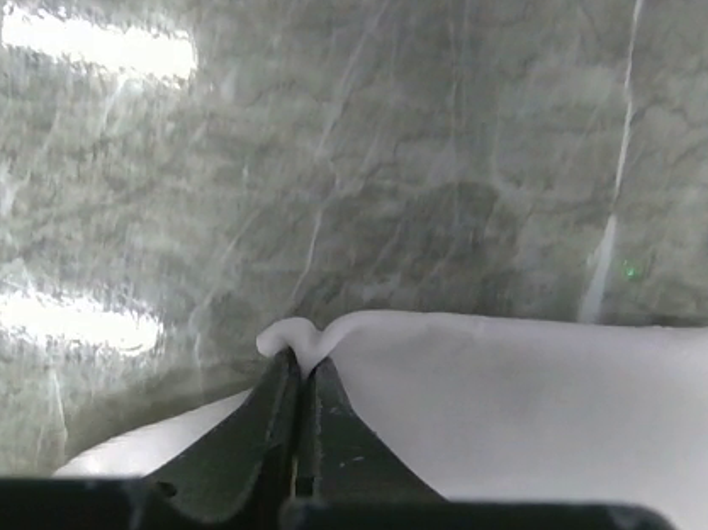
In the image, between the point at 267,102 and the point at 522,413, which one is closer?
the point at 267,102

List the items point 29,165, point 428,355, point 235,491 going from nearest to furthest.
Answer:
1. point 235,491
2. point 29,165
3. point 428,355

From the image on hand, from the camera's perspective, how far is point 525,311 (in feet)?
0.512

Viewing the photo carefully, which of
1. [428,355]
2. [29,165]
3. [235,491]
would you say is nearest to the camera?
[235,491]

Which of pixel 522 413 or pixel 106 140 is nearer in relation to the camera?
pixel 106 140

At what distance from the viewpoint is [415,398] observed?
0.158 meters

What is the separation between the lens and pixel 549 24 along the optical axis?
0.138 meters

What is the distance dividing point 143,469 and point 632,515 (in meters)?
0.137

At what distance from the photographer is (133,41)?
12.9cm

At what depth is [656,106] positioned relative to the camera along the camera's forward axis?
0.146 m

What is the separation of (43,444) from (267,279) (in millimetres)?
66

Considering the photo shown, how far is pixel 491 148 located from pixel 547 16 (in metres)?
0.028

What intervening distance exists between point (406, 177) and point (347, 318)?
0.111ft

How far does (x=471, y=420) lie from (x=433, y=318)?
0.029 meters

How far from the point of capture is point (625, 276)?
157 millimetres

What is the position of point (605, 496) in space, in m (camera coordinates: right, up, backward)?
(0.066, -0.061, -0.172)

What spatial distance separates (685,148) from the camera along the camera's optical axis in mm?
149

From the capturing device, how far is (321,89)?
0.136m

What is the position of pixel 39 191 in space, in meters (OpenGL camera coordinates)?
(-0.064, 0.015, -0.134)

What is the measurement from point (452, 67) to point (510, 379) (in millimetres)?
73

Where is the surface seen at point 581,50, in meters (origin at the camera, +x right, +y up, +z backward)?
(0.047, 0.044, -0.140)

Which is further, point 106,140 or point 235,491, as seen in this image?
point 106,140

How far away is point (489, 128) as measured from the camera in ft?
0.467
